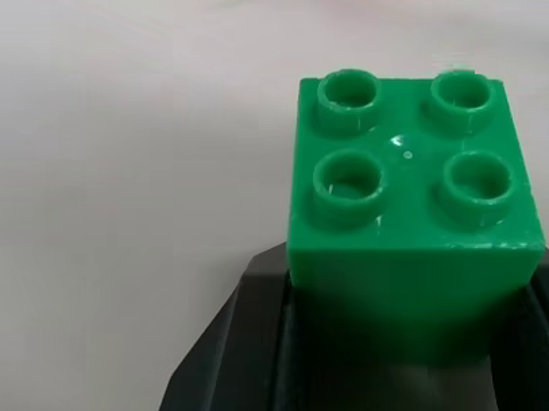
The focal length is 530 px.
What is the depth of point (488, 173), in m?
0.074
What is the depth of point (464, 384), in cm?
8.5
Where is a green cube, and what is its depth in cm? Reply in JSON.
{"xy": [416, 237], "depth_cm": 6.8}
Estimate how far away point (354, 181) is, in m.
0.075
